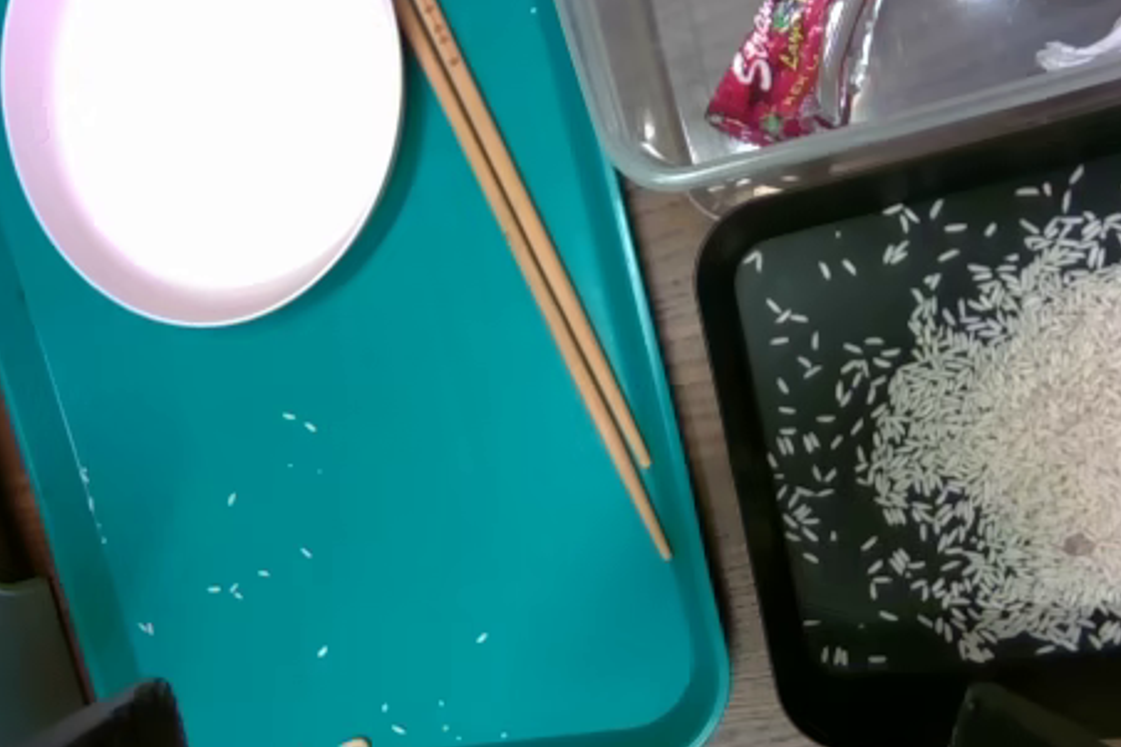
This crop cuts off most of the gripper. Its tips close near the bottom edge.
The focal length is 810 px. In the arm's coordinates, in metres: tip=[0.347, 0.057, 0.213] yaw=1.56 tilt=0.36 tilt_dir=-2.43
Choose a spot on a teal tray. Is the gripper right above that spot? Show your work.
Teal tray: pixel (420, 559)
Spot straight below the gripper: (705, 433)
Error right in the image ≈ -0.117 m
Error up in the image ≈ -0.060 m
Image right, in the arm's axes = (cos(yaw), sin(yaw)) = (cos(1.56), sin(1.56)) = (0.011, 1.000)
Image up, in the arm's axes = (-sin(yaw), cos(yaw)) = (-1.000, 0.011)
Move = error right · image right + error up · image up = -0.117 · (0.011, 1.000) + (-0.060) · (-1.000, 0.011) = (0.059, -0.118) m
New position = tip + move = (0.347, 0.057) + (0.059, -0.118) = (0.406, -0.061) m
Length of the move = √(0.059² + (-0.118)²) = 0.132 m
Lined up (within 0.02 m)? 0.132 ≥ 0.02, so no
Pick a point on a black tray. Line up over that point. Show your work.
Black tray: pixel (755, 485)
Spot straight below the gripper: (705, 433)
Error right in the image ≈ 0.018 m
Error up in the image ≈ -0.019 m
Image right, in the arm's axes = (cos(yaw), sin(yaw)) = (cos(1.56), sin(1.56)) = (0.011, 1.000)
Image up, in the arm's axes = (-sin(yaw), cos(yaw)) = (-1.000, 0.011)
Move = error right · image right + error up · image up = 0.018 · (0.011, 1.000) + (-0.019) · (-1.000, 0.011) = (0.019, 0.018) m
New position = tip + move = (0.347, 0.057) + (0.019, 0.018) = (0.366, 0.075) m
Length of the move = √(0.019² + 0.018²) = 0.026 m
Lined up before the move (within 0.02 m)? 0.026 ≥ 0.02, so no
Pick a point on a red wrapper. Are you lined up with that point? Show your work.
Red wrapper: pixel (784, 60)
Spot straight below the gripper: (705, 433)
Error right in the image ≈ 0.023 m
Error up in the image ≈ 0.126 m
Image right, in the arm's axes = (cos(yaw), sin(yaw)) = (cos(1.56), sin(1.56)) = (0.011, 1.000)
Image up, in the arm's axes = (-sin(yaw), cos(yaw)) = (-1.000, 0.011)
Move = error right · image right + error up · image up = 0.023 · (0.011, 1.000) + 0.126 · (-1.000, 0.011) = (-0.126, 0.024) m
New position = tip + move = (0.347, 0.057) + (-0.126, 0.024) = (0.221, 0.081) m
Length of the move = √((-0.126)² + 0.024²) = 0.128 m
Lined up (within 0.02 m)? 0.128 ≥ 0.02, so no
